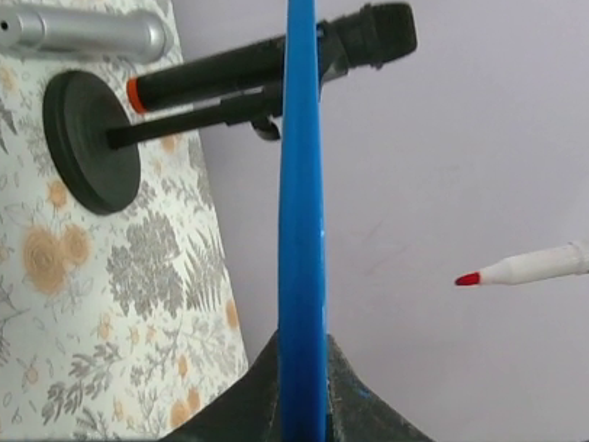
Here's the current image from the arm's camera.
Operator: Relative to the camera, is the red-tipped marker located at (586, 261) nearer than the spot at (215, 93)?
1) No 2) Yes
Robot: 2
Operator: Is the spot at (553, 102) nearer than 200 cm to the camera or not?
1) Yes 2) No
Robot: 1
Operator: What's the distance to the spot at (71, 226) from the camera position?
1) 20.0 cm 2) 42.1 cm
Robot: 2
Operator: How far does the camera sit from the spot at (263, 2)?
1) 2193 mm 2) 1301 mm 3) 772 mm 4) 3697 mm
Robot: 3
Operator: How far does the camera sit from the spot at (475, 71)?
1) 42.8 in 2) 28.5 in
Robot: 2
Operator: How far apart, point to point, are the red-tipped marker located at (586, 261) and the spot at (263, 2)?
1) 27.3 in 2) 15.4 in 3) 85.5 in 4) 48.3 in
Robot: 1
